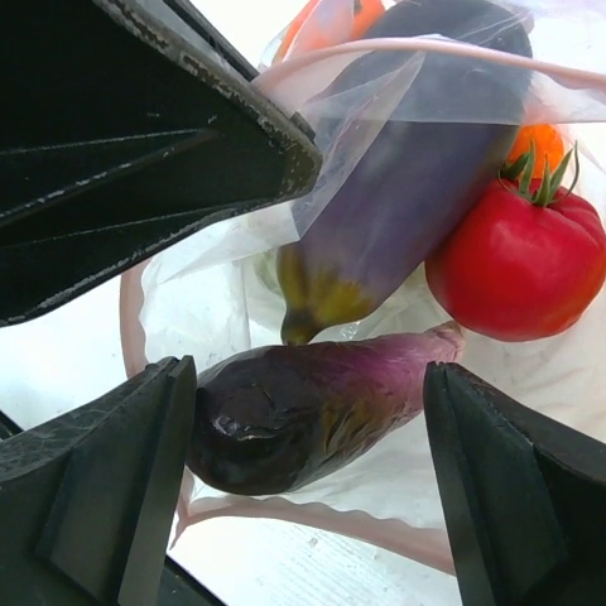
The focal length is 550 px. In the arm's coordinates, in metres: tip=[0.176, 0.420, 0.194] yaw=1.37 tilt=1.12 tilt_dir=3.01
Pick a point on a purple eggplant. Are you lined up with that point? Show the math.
Purple eggplant: at (298, 404)
Spot straight below the gripper: (312, 372)
Gap right in the image ≈ -0.002 m
Gap up in the image ≈ -0.009 m
Image right, in the arm's axes = (cos(yaw), sin(yaw)) = (cos(1.37), sin(1.37)) = (0.199, 0.980)
Image up, in the arm's axes = (-sin(yaw), cos(yaw)) = (-0.980, 0.199)
Move = gap right × image right + gap up × image up = -0.002 × (0.199, 0.980) + (-0.009) × (-0.980, 0.199) = (0.008, -0.004) m
New position = tip + move = (0.176, 0.420) + (0.008, -0.004) = (0.184, 0.416) m
Length of the move = √(0.008² + (-0.004)²) = 0.009 m
Lined up (within 0.02 m)? 0.009 < 0.02, so yes
